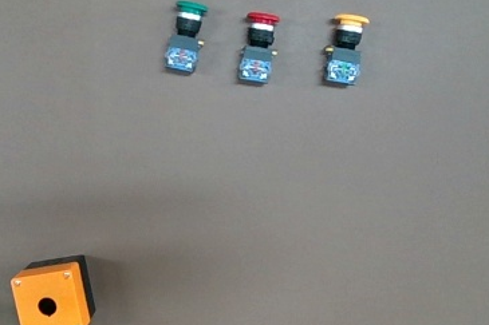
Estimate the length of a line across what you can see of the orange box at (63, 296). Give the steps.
Physical size: about 8.6 cm
Opposite edges: (16, 306), (91, 291)
Size in pixels = sqrt((91 - 16)^2 + (306 - 291)^2) = 76 px
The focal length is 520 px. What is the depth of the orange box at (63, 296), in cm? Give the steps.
Depth = focal length * physical size / size in pixels = 520 * 8.6 / 76 = 58.8 cm
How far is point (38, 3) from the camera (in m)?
0.611
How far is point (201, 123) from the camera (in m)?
0.623
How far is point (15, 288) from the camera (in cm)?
59.2
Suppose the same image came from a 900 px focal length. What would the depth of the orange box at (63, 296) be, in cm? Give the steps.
Depth = focal length * physical size / size in pixels = 900 * 8.6 / 76 = 101.8 cm
